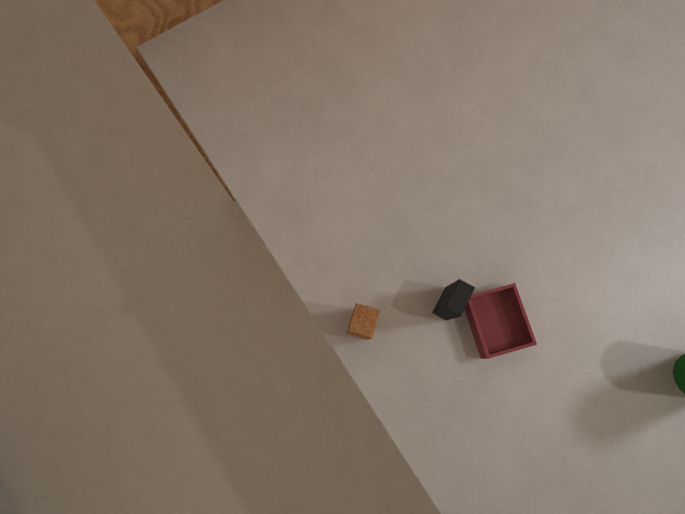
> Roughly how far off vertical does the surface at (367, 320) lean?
approx. 90 deg
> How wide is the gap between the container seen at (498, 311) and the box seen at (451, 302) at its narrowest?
approx. 0.4 centimeters
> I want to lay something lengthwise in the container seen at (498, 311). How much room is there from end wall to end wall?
approx. 6.7 centimeters
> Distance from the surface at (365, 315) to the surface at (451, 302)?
approx. 9.4 centimeters
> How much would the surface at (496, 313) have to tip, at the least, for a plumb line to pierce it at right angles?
approx. 0 deg
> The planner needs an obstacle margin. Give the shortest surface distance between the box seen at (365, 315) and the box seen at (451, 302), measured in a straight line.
approx. 7.0 centimeters
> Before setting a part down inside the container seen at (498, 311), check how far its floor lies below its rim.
approx. 2.0 centimeters
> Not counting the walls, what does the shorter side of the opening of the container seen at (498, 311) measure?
approx. 5.3 centimeters
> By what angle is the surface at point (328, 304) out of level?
approx. 0 deg
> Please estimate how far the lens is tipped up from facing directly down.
approx. 12 deg
